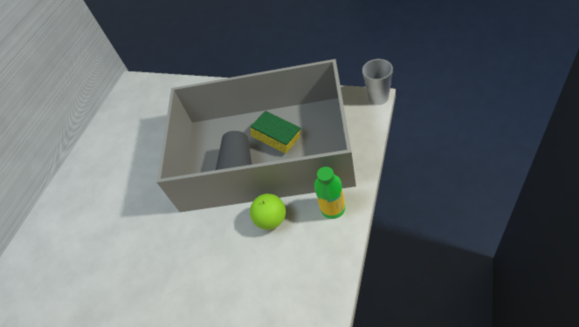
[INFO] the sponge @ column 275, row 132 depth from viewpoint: 98.8 cm
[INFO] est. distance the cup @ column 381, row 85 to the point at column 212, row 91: 38.2 cm
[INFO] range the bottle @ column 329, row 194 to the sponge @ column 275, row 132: 23.0 cm
